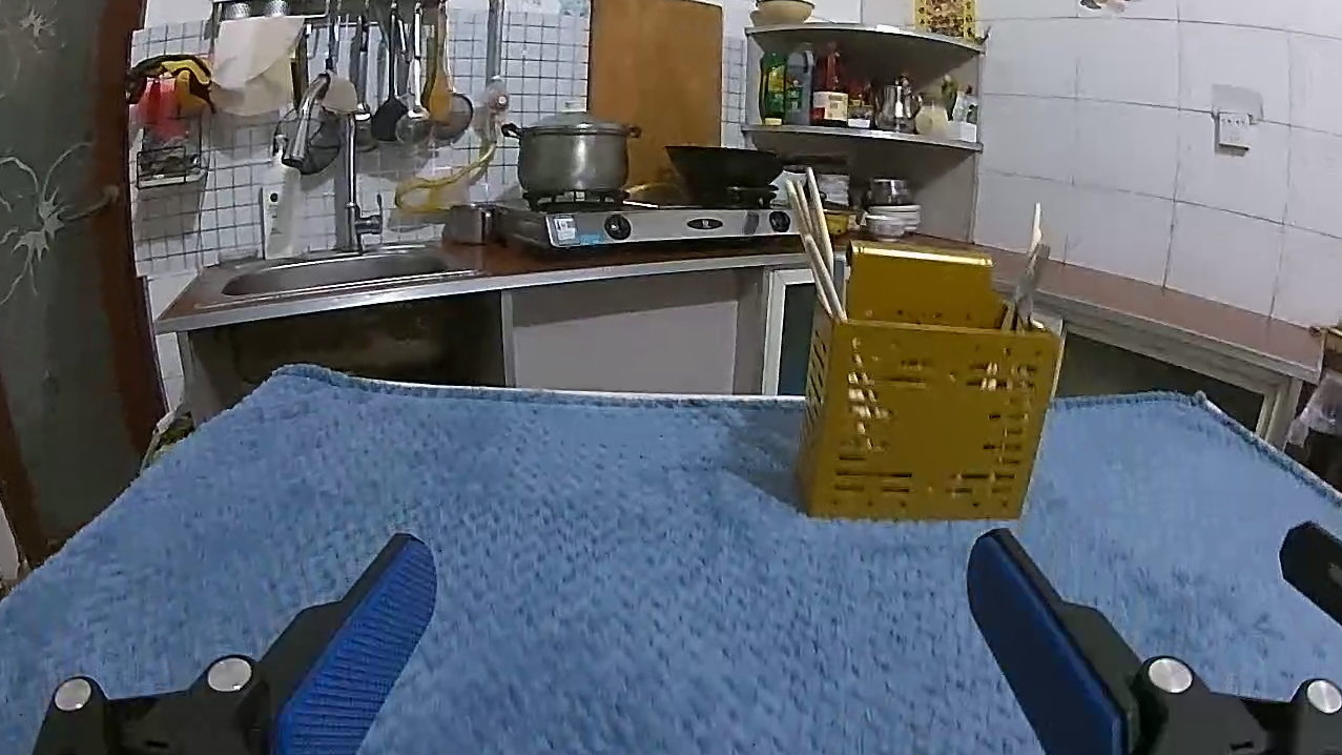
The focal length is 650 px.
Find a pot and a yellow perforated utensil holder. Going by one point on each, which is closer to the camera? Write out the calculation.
Pot: pixel (577, 157), depth ~ 129.1 cm
Yellow perforated utensil holder: pixel (924, 414), depth ~ 37.9 cm
Comparison: 37.9 < 129.1
Closer: yellow perforated utensil holder
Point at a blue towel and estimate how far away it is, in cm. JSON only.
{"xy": [593, 614], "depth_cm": 30.3}
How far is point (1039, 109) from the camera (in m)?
1.639
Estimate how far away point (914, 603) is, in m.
0.317
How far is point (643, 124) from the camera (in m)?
1.743
